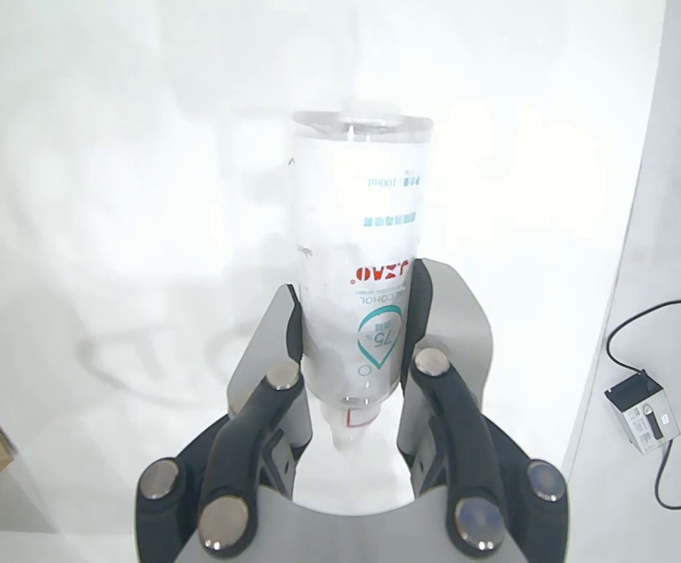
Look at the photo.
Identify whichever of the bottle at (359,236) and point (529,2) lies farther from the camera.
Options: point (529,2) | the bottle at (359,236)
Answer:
point (529,2)
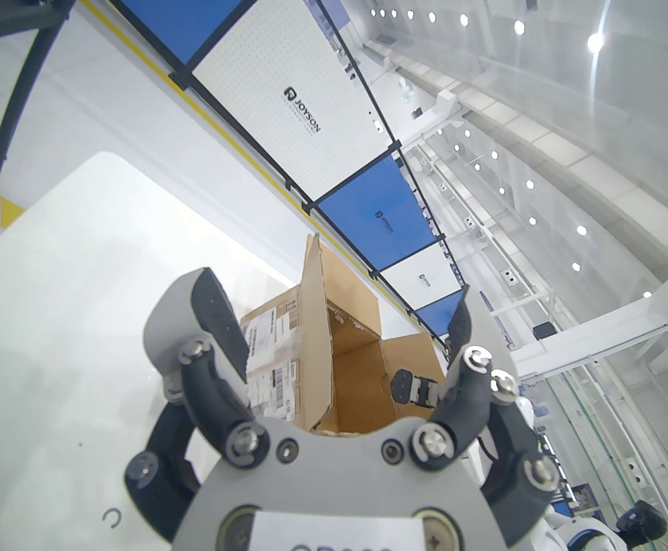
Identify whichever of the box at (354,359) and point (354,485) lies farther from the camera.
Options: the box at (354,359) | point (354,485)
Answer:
the box at (354,359)
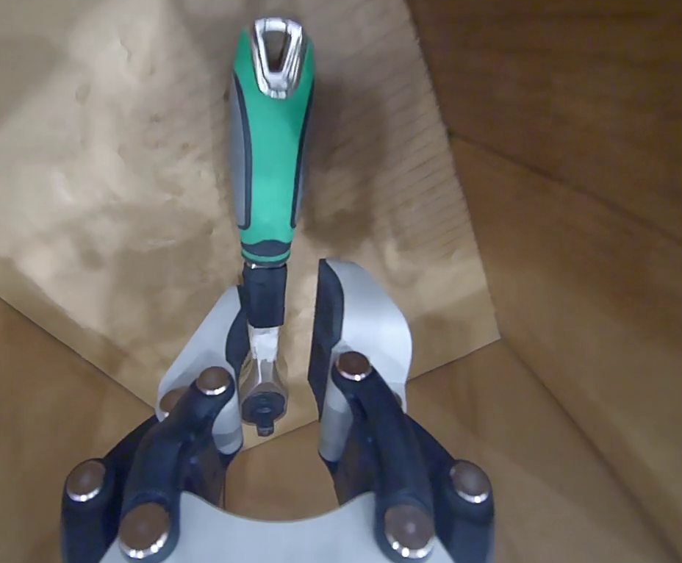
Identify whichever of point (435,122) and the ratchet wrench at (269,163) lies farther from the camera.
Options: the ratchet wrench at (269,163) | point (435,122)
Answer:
point (435,122)
